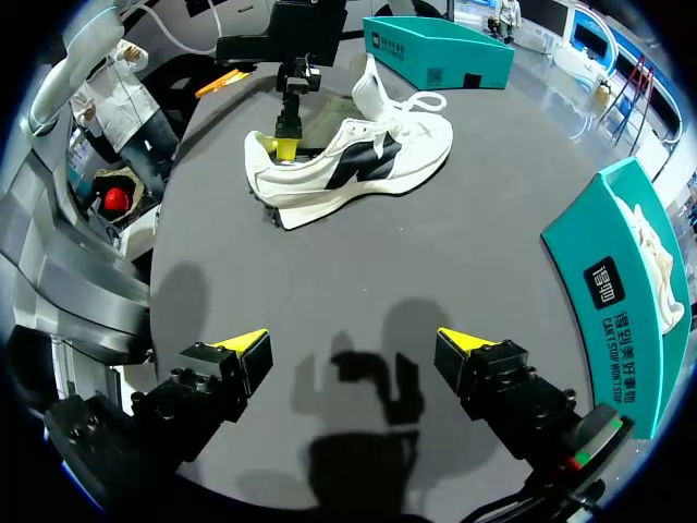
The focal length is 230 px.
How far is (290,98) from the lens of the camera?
0.188m

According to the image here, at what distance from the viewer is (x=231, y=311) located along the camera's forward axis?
0.256 meters

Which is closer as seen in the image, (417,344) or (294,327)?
(417,344)

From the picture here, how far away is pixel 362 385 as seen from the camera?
209mm

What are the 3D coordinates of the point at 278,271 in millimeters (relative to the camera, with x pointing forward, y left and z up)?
(271, 92, -26)

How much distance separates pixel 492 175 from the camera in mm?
300

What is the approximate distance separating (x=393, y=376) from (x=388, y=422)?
0.053 metres

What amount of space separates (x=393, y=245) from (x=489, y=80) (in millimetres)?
549

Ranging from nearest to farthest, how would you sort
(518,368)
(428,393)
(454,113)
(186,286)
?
(518,368), (428,393), (186,286), (454,113)

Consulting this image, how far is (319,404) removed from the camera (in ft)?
0.665

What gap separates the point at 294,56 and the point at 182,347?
369 mm

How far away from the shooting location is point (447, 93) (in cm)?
41.2

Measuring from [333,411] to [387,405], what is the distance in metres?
0.056

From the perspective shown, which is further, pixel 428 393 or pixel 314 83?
pixel 428 393

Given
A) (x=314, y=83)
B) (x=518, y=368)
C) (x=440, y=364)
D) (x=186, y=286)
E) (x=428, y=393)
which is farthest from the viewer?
(x=186, y=286)

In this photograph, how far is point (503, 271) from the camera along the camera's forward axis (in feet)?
0.786

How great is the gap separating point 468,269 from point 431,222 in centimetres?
7.5

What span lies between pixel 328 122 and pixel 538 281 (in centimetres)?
33.6

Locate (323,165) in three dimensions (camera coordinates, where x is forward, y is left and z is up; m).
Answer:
(0.226, 0.030, 0.089)

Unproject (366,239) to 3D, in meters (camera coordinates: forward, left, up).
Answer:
(0.277, -0.016, 0.014)

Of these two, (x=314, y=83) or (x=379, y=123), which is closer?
(x=314, y=83)

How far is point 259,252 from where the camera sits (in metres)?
0.286

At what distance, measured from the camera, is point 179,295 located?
27.1 centimetres
